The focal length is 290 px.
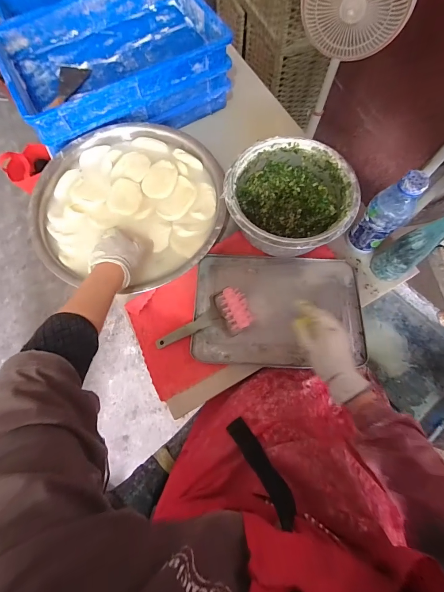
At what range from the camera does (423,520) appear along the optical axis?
326 millimetres

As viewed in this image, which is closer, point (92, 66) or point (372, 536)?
point (372, 536)

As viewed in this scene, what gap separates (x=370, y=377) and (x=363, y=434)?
12.27 inches

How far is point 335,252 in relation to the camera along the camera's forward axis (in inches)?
26.14

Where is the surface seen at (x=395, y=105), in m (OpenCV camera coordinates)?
(0.641, -0.706, 1.044)

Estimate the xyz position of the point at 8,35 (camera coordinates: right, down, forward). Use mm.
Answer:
(-478, -584, 641)

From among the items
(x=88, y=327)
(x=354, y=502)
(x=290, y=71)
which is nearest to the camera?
(x=88, y=327)

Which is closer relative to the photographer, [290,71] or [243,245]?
[243,245]

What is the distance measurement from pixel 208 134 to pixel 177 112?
22.7 centimetres

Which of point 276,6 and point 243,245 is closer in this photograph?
point 243,245

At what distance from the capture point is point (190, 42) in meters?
0.707

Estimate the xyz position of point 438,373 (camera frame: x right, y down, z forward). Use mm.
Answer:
(629, 224, 839)

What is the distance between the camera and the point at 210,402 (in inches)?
24.03

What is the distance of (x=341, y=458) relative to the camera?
49.5 cm

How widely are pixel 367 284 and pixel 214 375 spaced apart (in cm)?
37.4

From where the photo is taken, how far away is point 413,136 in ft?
3.302

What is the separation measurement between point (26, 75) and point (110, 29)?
240 millimetres

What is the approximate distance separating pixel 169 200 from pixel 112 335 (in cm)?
94.1

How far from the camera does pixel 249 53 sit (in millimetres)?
1218

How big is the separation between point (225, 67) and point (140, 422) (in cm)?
128.4

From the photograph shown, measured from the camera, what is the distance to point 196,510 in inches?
16.84

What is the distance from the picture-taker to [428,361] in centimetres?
85.4

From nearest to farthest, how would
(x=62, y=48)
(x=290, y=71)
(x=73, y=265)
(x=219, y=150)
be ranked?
(x=73, y=265) → (x=62, y=48) → (x=219, y=150) → (x=290, y=71)
